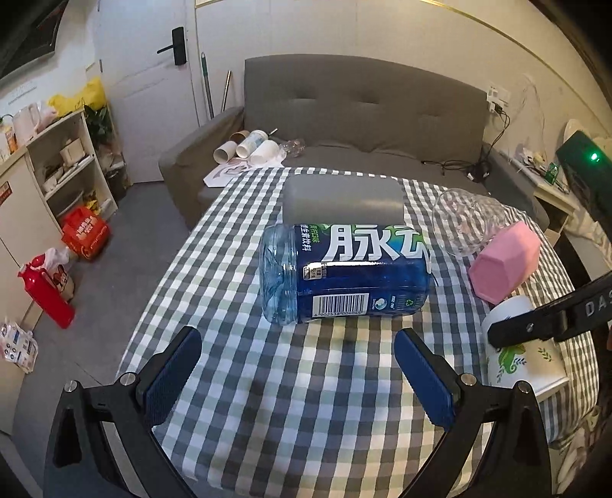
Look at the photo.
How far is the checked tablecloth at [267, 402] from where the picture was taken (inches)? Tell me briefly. The camera sees the checked tablecloth at [267, 402] at a depth of 5 in.
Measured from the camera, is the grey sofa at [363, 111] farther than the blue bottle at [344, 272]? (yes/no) Yes
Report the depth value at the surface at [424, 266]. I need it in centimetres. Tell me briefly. Along the camera's viewing axis, the surface at [424, 266] is 13 cm out.
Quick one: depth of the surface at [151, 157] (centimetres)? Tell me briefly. Along the camera's viewing axis, the surface at [151, 157] is 134 cm out.
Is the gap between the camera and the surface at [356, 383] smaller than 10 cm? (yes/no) No
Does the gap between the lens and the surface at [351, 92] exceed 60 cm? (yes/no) Yes
